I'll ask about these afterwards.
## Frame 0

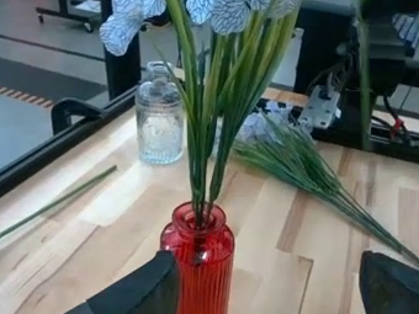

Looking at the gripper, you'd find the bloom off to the left in this shot.
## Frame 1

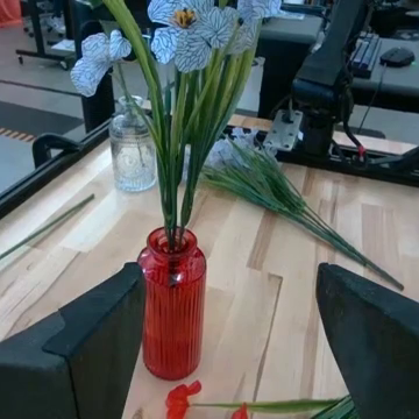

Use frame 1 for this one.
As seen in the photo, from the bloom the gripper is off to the right.
